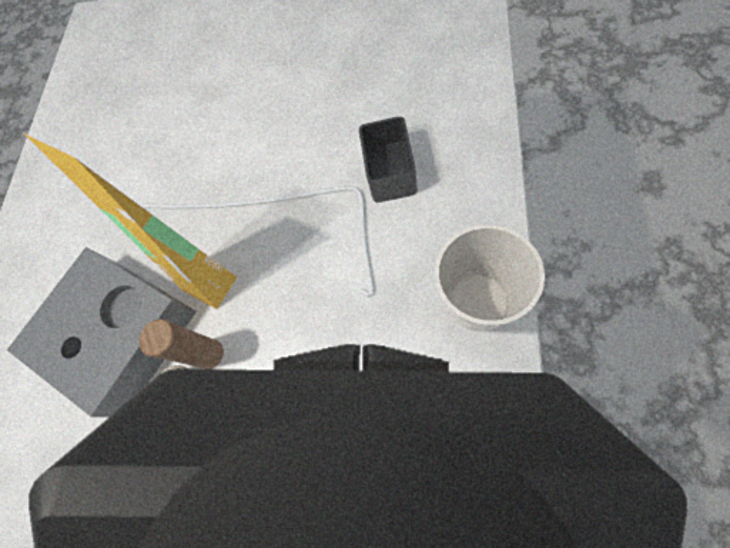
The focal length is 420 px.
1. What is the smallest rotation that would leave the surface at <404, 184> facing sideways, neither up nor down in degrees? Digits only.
0
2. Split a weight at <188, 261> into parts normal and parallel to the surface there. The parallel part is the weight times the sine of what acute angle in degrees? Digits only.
90
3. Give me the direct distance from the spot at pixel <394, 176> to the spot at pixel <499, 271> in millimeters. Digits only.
127
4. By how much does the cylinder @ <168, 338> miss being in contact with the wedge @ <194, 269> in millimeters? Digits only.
29
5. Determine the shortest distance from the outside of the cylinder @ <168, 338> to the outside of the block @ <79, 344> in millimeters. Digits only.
24
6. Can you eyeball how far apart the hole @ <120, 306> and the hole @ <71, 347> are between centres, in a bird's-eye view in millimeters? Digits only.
54
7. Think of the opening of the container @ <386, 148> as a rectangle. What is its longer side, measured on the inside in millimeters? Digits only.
61
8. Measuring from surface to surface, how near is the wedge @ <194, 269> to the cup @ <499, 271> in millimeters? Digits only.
195
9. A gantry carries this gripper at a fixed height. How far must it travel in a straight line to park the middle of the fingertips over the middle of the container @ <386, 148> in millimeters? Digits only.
221
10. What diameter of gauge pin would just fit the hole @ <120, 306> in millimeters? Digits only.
40
